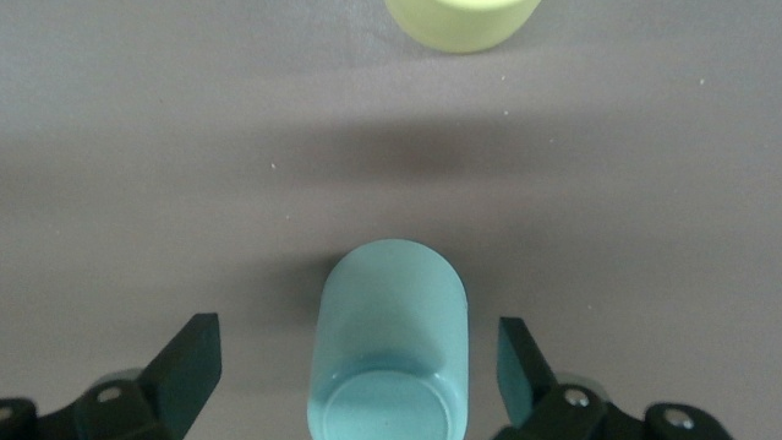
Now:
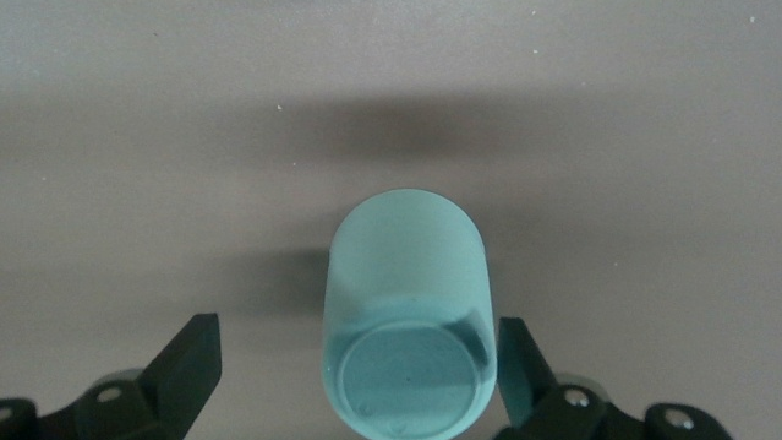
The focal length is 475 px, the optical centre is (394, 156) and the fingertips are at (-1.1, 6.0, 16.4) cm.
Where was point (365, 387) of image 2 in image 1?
[347, 430]
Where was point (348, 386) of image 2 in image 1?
[331, 429]
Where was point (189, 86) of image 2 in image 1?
[190, 143]
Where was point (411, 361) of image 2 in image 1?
[389, 407]
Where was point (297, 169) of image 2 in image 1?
[295, 199]
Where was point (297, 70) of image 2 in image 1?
[290, 130]
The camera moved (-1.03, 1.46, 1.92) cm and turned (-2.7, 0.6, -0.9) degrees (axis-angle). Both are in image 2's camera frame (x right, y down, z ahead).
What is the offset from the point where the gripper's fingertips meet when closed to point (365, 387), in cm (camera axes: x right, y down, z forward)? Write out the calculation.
In image 1: (347, 430)
Lens distortion: small
Without the rotation = (347, 430) rotated by (2.7, -0.6, 0.9) degrees = (339, 400)
Shift in x = 339 - 365 = -26 px
Pixels from centre = 339 - 394 = -55 px
Depth = (focal length × move right - pixels from centre × move ahead) / shift = (475 × (-1.03) - (-55) × 1.92) / (-26) = (-489.25 - (-105.6)) / (-26) = -383.65 / (-26) = 14.8 cm
Right of the camera = (x - centre x) × depth / focal length = (365 - 394) × 14.8 / 475 = -0.9 cm
Down from the camera = (y - centre y) × depth / focal length = (387 - 156) × 14.8 / 475 = 7.2 cm
From the fingertips = (right, down, depth) - fingertips = (-0.9, 7.2, 14.8) - (-1.1, 6.0, 16.4) = (0.2, 1.2, -1.6) cm
Between the fingers? maybe
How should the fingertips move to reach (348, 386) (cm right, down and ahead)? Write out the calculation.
In image 1: (331, 429)
Lens distortion: small
Without the rotation = (331, 429) rotated by (2.7, -0.6, 0.9) degrees = (324, 399)
Shift in x = 324 - 348 = -24 px
Pixels from centre = 324 - 394 = -70 px
Depth = (focal length × move right - pixels from centre × move ahead) / shift = (475 × (-1.03) - (-70) × 1.92) / (-24) = (-489.25 - (-134.4)) / (-24) = -354.85 / (-24) = 14.8 cm
Right of the camera = (x - centre x) × depth / focal length = (348 - 394) × 14.8 / 475 = -1.4 cm
Down from the camera = (y - centre y) × depth / focal length = (386 - 156) × 14.8 / 475 = 7.2 cm
From the fingertips = (right, down, depth) - fingertips = (-1.4, 7.2, 14.8) - (-1.1, 6.0, 16.4) = (-0.3, 1.2, -1.6) cm
Between the fingers? maybe
